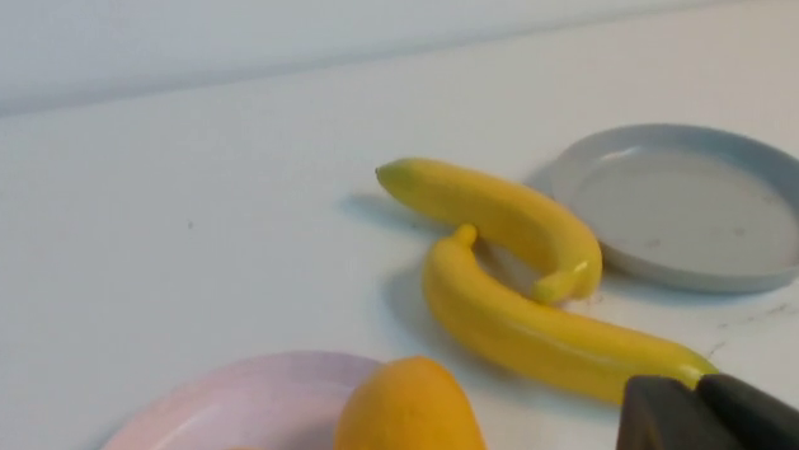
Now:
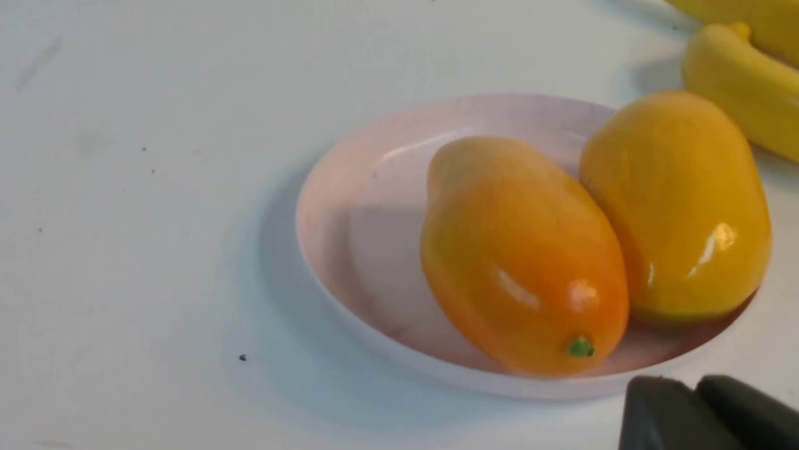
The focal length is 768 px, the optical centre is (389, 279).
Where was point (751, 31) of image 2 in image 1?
[476, 232]
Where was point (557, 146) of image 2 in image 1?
[319, 397]
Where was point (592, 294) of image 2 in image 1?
out of view
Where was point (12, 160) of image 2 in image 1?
out of view
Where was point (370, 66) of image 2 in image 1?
[129, 325]
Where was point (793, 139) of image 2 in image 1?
[520, 357]
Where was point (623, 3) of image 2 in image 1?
[367, 203]
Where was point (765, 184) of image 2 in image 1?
[506, 401]
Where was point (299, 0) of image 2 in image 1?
[48, 251]
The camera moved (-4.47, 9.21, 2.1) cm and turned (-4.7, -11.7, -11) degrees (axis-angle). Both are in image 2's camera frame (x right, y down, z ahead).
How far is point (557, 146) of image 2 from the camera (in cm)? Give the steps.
In image 1: (319, 397)
Lens distortion: small
Corrected for the turn = (319, 397) rotated by (4.7, 11.7, 11) degrees = (460, 333)
Shift in y = 333 - 146 = 187 px
Pixels from centre = 333 - 279 = 54 px
Depth = (focal length · move down - pixels from centre · move ahead) / shift = (768 · 9.21 - 54 · 2.1) / 187 = (7073.28 - 113.4) / 187 = 6959.88 / 187 = 37.2 cm
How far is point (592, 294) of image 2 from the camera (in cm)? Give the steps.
In image 1: out of view, so can't triangulate
Estimated depth ≈ 22.8 cm
